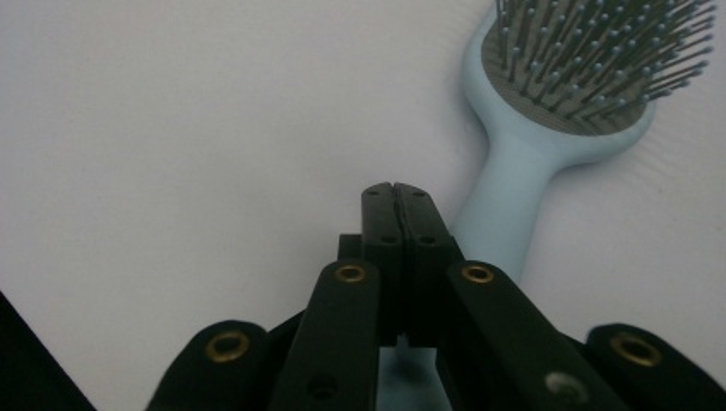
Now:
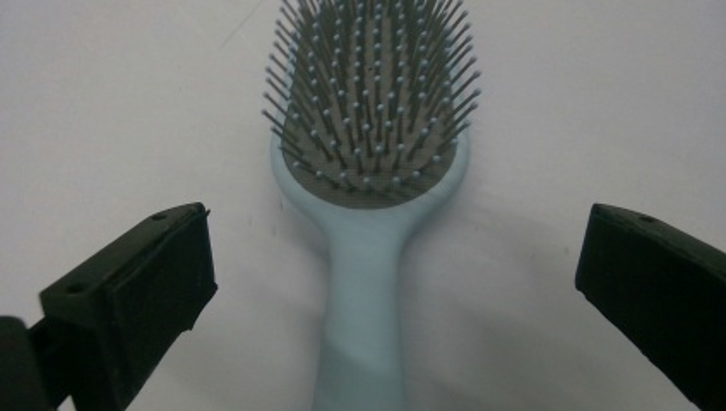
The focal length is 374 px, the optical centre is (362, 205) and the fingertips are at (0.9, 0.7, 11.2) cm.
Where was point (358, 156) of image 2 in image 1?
[555, 78]
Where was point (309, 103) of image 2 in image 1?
[525, 13]
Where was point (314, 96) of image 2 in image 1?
[533, 8]
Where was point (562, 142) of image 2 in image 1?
out of view
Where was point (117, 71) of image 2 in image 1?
out of view
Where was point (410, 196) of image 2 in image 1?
[587, 131]
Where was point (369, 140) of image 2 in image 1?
[573, 70]
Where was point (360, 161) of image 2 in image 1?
[555, 83]
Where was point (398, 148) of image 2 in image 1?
[595, 87]
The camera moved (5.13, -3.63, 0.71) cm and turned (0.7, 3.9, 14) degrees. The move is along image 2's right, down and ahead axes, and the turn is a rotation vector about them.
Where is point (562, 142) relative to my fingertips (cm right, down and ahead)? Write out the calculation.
In image 1: out of view, so can't triangulate
Depth by eye ≈ 14.7 cm
Right of the camera = (x − centre x) × depth ÷ focal length = (562 − 362) × 14.7 ÷ 374 = 7.9 cm
Down from the camera = (y − centre y) × depth ÷ focal length = (142 − 205) × 14.7 ÷ 374 = -2.5 cm
From the fingertips = (right, down, depth) − fingertips = (7.9, -2.5, 14.7) − (0.9, 0.7, 11.2) = (7.0, -3.2, 3.5) cm
Would the fingertips close on that exact spot? no
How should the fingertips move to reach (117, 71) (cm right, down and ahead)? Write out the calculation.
In image 1: out of view, so can't triangulate
Depth by eye ≈ 17.7 cm
Right of the camera = (x − centre x) × depth ÷ focal length = (117 − 362) × 17.7 ÷ 374 = -11.6 cm
Down from the camera = (y − centre y) × depth ÷ focal length = (71 − 205) × 17.7 ÷ 374 = -6.3 cm
From the fingertips = (right, down, depth) − fingertips = (-11.6, -6.3, 17.7) − (0.9, 0.7, 11.2) = (-12.5, -7.0, 6.5) cm
Would the fingertips close on that exact spot? no
